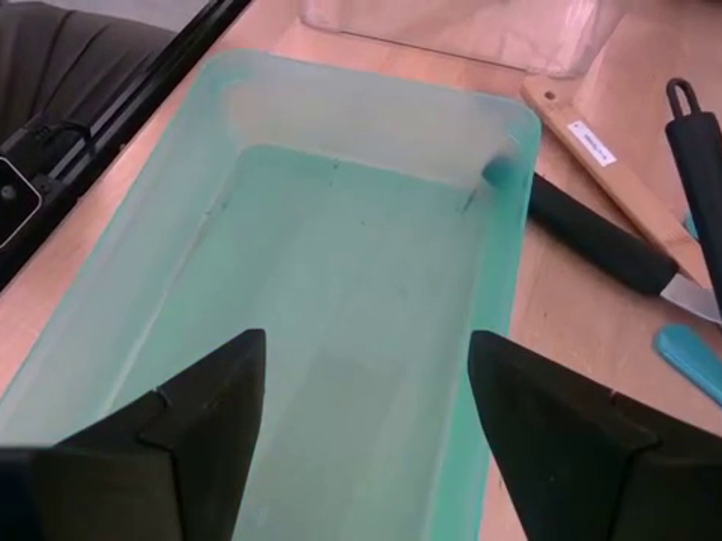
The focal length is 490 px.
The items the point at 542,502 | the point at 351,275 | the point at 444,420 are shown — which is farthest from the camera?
the point at 351,275

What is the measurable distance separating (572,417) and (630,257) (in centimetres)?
24.2

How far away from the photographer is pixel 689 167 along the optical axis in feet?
0.713

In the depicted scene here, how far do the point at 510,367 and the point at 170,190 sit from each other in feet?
0.802

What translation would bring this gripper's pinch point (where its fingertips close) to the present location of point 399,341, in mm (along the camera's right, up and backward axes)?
(17, -21, -159)

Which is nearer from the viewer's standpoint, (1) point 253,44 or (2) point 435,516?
(2) point 435,516

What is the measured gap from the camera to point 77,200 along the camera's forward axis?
31.3 centimetres

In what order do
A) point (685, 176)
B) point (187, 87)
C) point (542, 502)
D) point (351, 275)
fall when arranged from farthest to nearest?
point (187, 87), point (351, 275), point (685, 176), point (542, 502)

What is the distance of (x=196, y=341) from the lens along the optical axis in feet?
0.874

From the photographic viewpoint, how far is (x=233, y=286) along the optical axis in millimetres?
283

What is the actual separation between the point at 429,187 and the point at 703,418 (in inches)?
7.53

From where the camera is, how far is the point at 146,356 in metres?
0.262

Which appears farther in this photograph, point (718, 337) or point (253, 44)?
point (253, 44)

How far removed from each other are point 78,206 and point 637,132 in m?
0.380

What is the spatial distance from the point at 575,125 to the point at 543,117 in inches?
0.84

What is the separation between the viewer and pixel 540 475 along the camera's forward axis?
0.263 ft

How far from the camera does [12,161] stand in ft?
0.886

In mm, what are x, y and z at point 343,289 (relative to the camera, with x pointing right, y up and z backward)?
(-10, -11, -283)

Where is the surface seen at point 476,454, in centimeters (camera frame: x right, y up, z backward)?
(5.6, -9.0, -24.2)

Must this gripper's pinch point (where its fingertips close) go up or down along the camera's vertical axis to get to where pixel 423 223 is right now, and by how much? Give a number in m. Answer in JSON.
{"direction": "up", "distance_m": 0.047}

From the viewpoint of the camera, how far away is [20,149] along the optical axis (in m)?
0.275

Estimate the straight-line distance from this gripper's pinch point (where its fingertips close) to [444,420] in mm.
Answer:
157

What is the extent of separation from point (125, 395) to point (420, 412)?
15.5 centimetres

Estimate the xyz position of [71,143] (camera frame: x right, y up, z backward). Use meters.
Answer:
(-0.199, 0.087, -0.320)

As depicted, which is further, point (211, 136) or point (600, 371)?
point (211, 136)

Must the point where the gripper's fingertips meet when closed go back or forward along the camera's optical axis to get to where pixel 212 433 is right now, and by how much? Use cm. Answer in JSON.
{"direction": "back", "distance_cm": 4.0}

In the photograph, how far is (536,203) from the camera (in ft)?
0.988
